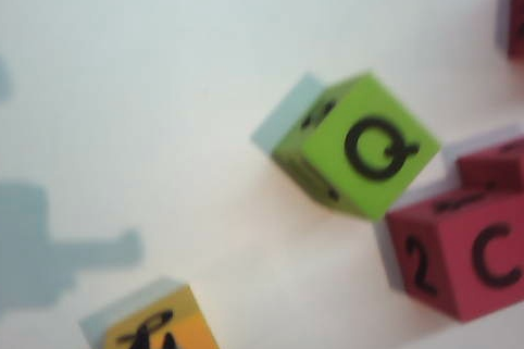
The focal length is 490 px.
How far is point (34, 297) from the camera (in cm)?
26.3
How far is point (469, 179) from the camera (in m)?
0.286
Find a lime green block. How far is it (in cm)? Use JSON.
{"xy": [353, 152], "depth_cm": 23.2}
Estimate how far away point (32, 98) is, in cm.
25.8
